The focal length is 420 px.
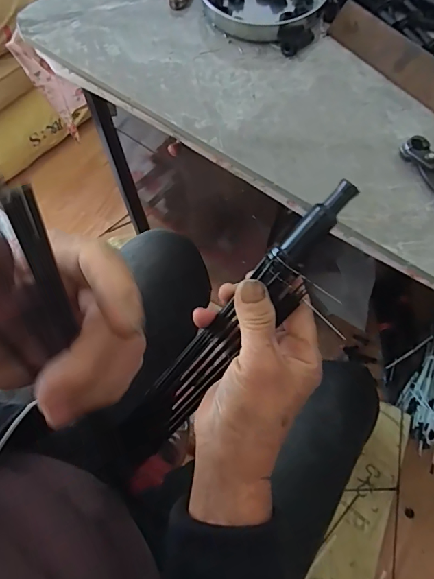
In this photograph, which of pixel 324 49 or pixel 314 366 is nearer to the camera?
pixel 314 366

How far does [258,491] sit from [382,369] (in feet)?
3.048

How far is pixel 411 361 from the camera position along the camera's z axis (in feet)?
3.546

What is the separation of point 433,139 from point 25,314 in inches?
15.40

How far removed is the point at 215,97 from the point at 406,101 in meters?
0.192

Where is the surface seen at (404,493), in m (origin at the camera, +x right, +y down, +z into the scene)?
(0.432, 0.464, 1.004)

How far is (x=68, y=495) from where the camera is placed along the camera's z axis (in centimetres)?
34.9

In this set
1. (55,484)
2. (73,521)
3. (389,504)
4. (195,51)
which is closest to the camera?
(73,521)

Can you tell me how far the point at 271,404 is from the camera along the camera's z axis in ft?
0.829

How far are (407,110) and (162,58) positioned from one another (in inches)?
10.06

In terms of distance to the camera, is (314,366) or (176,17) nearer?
(314,366)

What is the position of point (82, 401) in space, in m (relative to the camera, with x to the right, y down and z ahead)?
(-0.057, 0.047, 0.183)

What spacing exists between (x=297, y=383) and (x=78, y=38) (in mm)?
426

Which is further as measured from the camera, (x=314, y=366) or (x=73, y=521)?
(x=73, y=521)

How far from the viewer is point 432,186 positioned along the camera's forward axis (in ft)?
1.221

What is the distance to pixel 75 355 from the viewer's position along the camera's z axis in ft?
0.561

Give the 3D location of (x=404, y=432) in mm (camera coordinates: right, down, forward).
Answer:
(446, 336, 1029)

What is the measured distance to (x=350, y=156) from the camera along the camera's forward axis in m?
0.385

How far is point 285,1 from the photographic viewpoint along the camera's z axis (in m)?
0.465

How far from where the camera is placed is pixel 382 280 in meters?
1.173

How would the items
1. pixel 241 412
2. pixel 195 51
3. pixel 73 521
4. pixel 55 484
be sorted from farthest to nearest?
pixel 195 51, pixel 55 484, pixel 73 521, pixel 241 412

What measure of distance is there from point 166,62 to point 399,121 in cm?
24.4

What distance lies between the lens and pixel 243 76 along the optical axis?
1.376 ft
